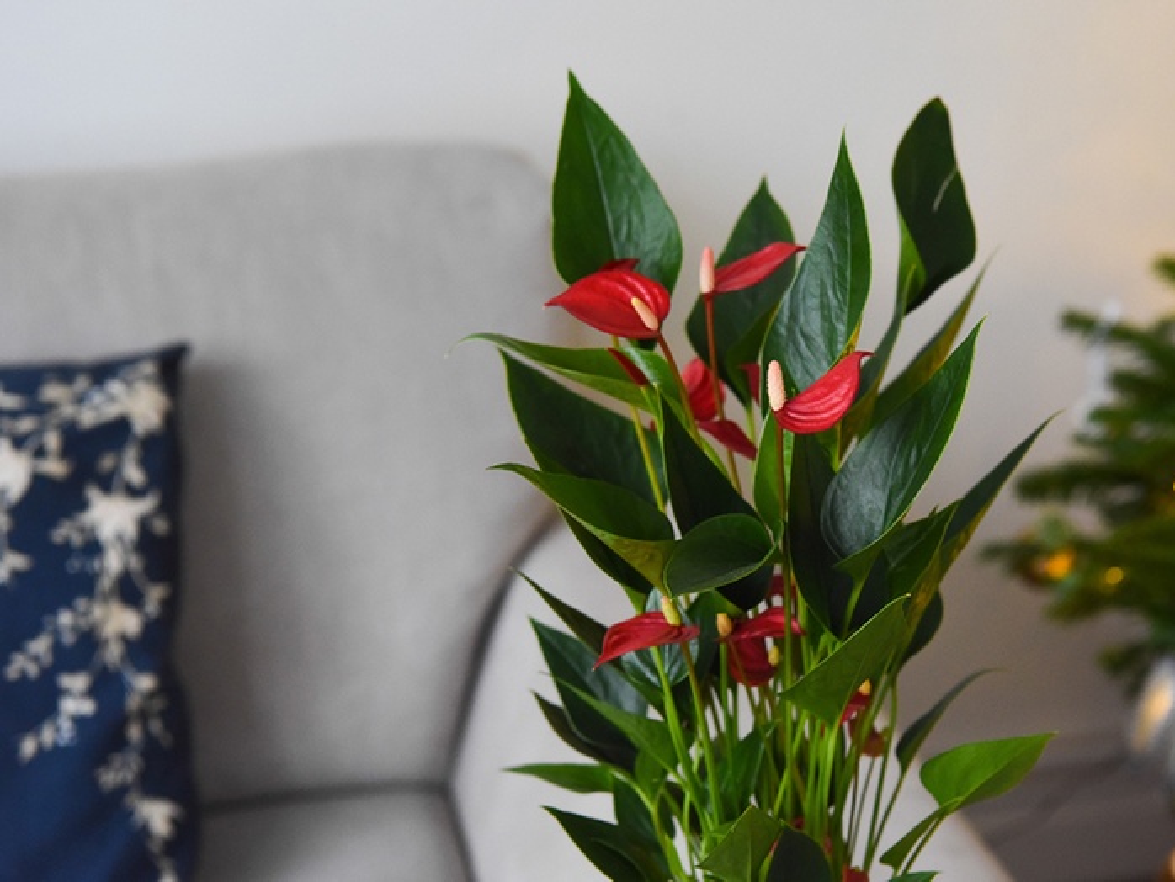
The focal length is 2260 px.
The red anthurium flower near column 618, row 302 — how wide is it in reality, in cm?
About 3.7 centimetres, judging by the image.
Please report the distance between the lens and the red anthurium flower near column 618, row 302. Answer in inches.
Somewhere near 44.6 inches.
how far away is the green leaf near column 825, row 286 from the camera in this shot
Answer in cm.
The depth is 114.4 centimetres.
